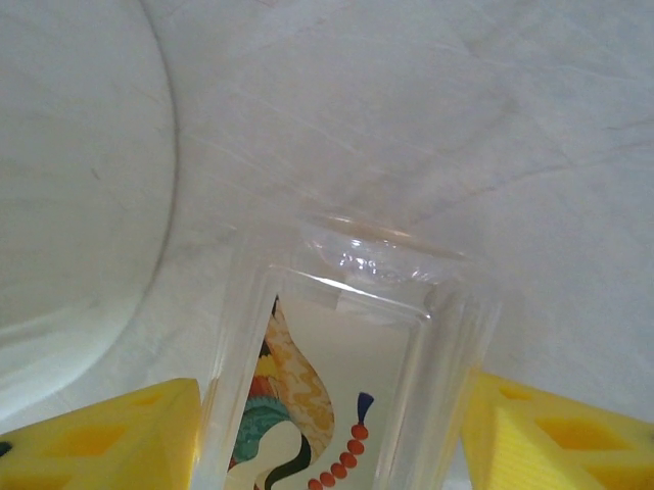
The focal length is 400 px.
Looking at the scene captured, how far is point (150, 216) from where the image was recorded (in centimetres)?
13.6

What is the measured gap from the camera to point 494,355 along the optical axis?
4.88 inches

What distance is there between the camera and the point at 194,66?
0.147 m

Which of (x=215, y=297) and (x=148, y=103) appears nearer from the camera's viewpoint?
(x=148, y=103)

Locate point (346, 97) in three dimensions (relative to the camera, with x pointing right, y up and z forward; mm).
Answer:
(8, 49, 133)

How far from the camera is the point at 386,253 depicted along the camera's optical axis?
0.431 feet

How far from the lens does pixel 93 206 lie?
110 mm

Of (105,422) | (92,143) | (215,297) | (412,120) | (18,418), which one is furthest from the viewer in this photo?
(18,418)

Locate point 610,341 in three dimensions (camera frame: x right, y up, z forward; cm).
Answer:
(8.4, -2.8, 11.6)

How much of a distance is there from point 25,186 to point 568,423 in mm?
119

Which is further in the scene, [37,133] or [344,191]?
[344,191]

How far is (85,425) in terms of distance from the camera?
0.070m

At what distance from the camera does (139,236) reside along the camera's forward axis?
0.134 metres

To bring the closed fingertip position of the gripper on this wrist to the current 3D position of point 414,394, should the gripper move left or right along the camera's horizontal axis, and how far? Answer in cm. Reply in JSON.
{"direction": "right", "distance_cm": 2.7}

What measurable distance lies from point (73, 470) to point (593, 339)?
0.426 feet

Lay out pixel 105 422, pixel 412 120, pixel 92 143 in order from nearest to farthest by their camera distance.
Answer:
pixel 105 422 → pixel 92 143 → pixel 412 120

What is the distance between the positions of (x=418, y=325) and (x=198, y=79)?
117 mm

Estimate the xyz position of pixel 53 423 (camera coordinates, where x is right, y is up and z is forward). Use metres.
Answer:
(-0.047, -0.031, 0.069)

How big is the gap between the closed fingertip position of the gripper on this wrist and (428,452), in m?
0.056

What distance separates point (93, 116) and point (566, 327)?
14.5cm

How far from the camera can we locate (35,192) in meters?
0.091

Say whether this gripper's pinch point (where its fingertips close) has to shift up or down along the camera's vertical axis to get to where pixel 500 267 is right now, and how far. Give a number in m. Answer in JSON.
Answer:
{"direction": "up", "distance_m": 0.028}

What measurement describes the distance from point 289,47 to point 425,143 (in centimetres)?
5.8

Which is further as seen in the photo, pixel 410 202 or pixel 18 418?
pixel 18 418

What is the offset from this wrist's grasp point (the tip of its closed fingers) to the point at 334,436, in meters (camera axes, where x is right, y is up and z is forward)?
(0.001, -0.007, -0.005)

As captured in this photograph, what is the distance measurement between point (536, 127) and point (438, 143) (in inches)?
1.11

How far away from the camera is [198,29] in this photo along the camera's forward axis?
0.479 ft
